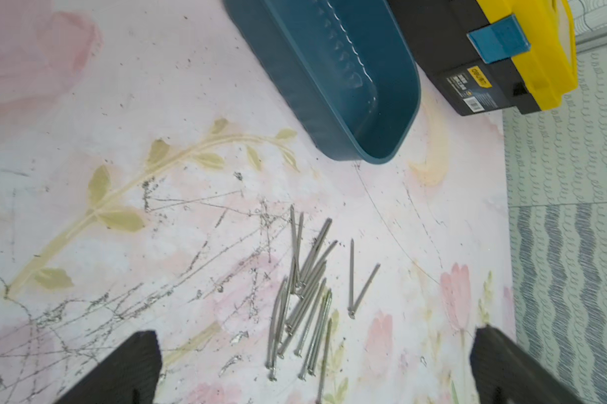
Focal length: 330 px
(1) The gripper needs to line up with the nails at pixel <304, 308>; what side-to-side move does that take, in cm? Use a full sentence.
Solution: The arm's lateral step to align the jaws with the nails at pixel <304, 308> is 1.1 cm to the left.
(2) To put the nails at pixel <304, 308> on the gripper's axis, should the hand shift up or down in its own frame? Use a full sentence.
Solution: In the gripper frame, pointing straight at the nails at pixel <304, 308> requires the gripper to move down.
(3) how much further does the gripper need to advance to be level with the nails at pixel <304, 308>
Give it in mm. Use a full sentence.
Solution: The gripper's remaining advance to be level with the nails at pixel <304, 308> is 173 mm.
